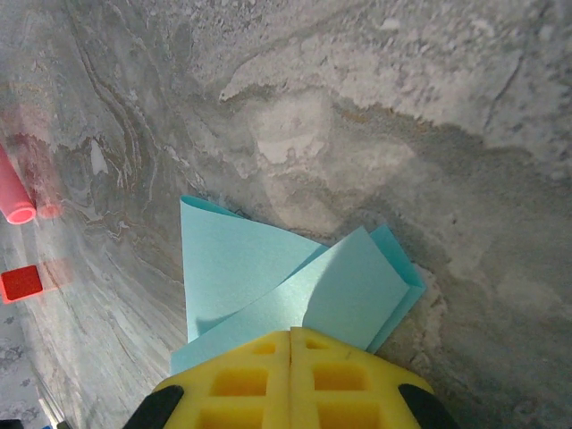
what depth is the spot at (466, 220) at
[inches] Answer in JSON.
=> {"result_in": 2.3}
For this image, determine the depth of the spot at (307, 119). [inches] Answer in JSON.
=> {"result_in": 3.1}
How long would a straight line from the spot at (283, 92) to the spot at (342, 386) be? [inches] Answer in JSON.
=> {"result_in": 2.6}
